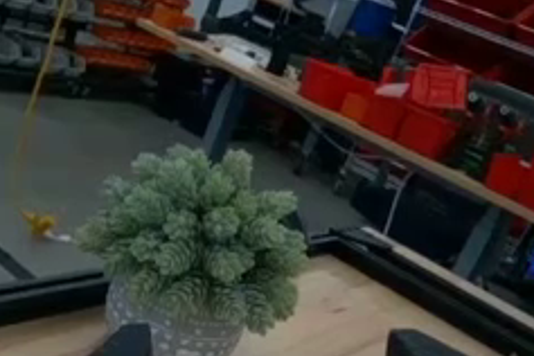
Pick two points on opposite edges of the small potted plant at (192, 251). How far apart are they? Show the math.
Real span ≈ 13.1 cm
Opposite edges: (109, 311), (275, 192)
Apparent span = √((275 − 109)² + (311 − 192)²) = 204 px
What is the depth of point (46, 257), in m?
2.477
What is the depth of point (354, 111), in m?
2.441
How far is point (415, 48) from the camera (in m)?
4.411
